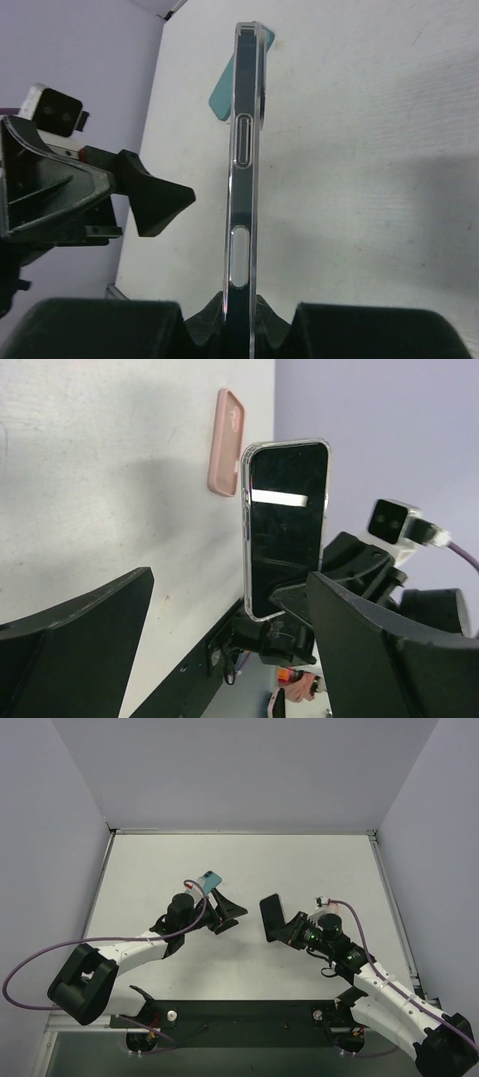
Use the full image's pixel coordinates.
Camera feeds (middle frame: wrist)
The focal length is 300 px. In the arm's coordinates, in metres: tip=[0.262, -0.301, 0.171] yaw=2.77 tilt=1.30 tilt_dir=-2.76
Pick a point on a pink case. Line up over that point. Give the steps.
Pink case: pixel (227, 441)
Going straight down, the gripper lands at: (30, 551)
Error right in the picture ~ 0.299 m
Error up in the picture ~ 0.119 m
Picture right, in the arm's axes = (cos(yaw), sin(yaw)) = (cos(2.77), sin(2.77)) = (-0.932, 0.363)
Picture up, in the arm's axes = (-sin(yaw), cos(yaw)) = (-0.363, -0.932)
Move = error right * picture right + error up * picture up = 0.299 * (-0.932, 0.363) + 0.119 * (-0.363, -0.932) = (-0.322, -0.002) m
Goal = tip + move = (0.262, -0.301) + (-0.322, -0.002) = (-0.060, -0.303) m
Distance to move = sqrt((-0.322)**2 + (-0.002)**2) = 0.322 m
Lined up to begin with (within 0.02 m)? 0.322 >= 0.02, so no
